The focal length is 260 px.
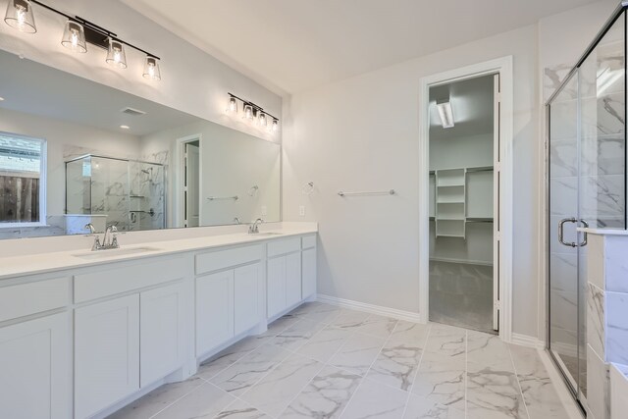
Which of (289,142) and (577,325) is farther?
(289,142)

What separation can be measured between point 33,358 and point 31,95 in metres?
1.44

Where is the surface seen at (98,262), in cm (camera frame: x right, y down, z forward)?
(-105, 26, 126)

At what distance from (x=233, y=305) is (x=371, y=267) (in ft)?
4.88

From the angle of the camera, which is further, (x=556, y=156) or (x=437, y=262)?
(x=437, y=262)

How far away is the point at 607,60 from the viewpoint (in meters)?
1.54

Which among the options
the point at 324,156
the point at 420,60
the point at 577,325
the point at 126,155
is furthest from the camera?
the point at 324,156

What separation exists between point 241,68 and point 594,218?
3.20 meters

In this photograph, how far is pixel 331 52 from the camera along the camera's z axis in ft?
8.14

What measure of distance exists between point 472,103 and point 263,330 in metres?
3.86

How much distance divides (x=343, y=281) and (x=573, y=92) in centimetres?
248

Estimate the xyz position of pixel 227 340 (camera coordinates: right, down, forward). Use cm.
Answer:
(-67, 102, 201)

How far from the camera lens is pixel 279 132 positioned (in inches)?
133

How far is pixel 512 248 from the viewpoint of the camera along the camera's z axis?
2.18 metres

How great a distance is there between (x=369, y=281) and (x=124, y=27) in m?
3.03

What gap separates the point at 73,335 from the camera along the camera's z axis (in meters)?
1.19

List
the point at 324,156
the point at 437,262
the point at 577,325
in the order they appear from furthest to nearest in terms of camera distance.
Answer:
the point at 437,262 → the point at 324,156 → the point at 577,325

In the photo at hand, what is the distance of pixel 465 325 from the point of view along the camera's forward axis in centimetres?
250

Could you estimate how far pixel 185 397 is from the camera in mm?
1547

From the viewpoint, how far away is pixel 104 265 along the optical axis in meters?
1.30

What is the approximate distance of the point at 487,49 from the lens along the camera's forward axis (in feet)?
7.49

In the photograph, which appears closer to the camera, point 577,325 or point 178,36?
point 577,325

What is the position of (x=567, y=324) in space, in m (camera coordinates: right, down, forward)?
(1.70, 0.77, 1.74)
